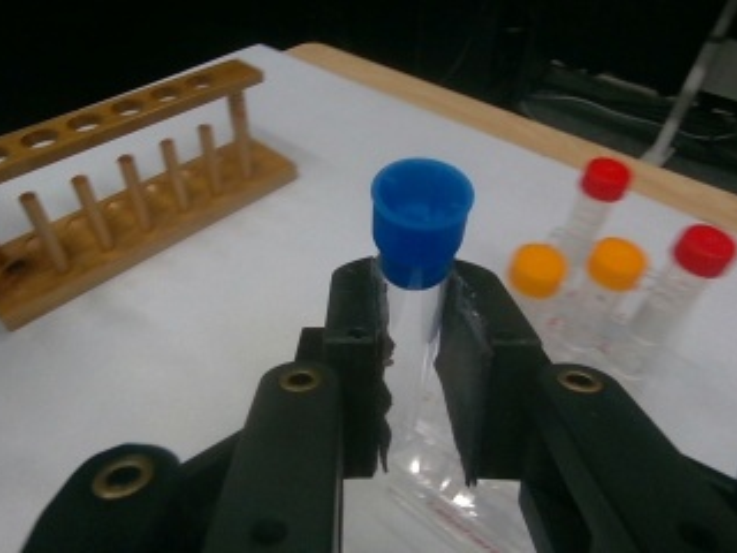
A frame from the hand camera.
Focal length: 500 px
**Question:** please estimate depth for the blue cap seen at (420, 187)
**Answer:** About 7 centimetres.

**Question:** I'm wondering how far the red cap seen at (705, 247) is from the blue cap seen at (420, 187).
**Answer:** About 17 centimetres.

